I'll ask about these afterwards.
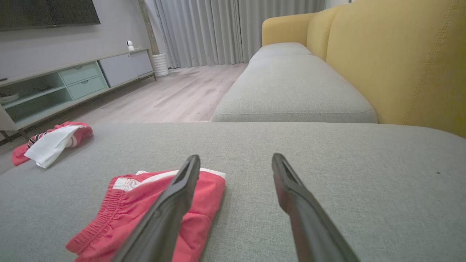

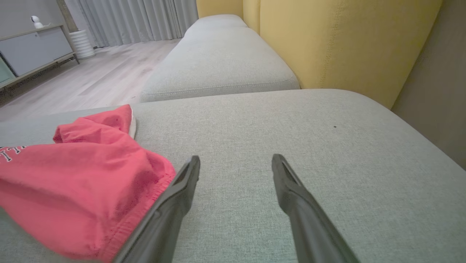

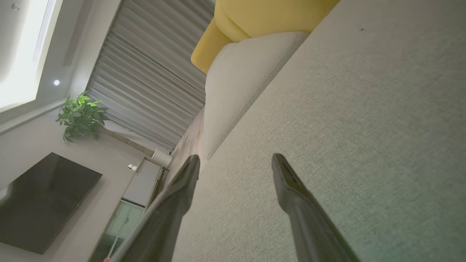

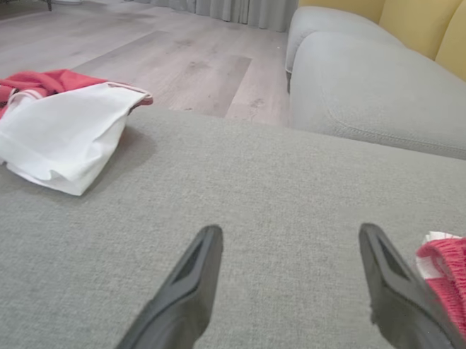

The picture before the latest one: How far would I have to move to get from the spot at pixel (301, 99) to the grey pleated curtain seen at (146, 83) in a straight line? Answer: Roughly 4.03 m in a straight line.
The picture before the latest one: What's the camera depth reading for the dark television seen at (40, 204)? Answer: 1.92 m.
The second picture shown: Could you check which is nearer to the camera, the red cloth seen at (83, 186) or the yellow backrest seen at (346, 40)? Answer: The red cloth is closer.
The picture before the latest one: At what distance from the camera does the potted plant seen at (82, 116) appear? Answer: About 2.94 m.
